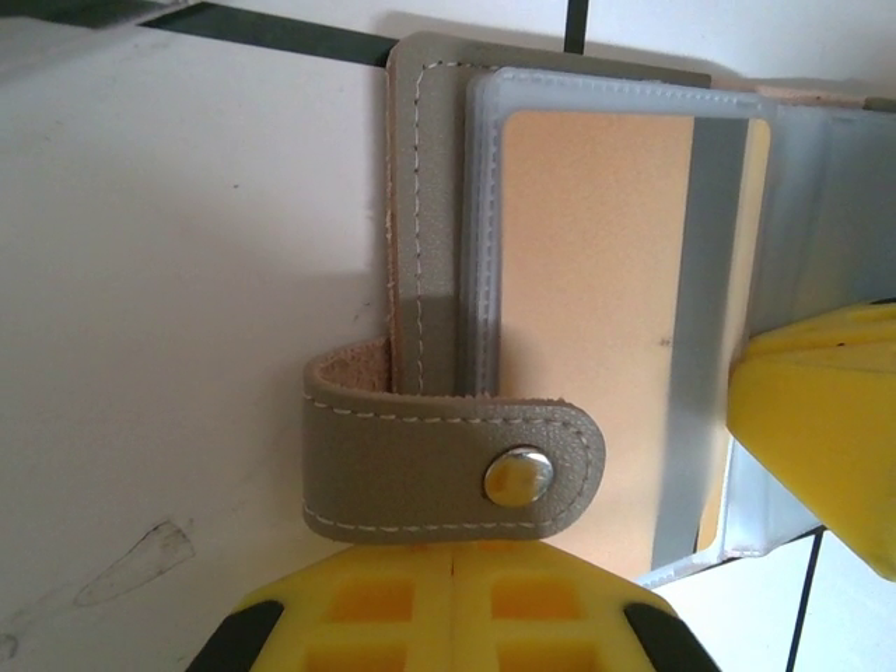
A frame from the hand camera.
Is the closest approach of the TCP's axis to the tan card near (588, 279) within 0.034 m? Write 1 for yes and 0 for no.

0

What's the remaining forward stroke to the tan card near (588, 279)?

~14 mm

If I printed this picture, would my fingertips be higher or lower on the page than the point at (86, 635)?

higher

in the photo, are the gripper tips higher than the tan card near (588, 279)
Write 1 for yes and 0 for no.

0

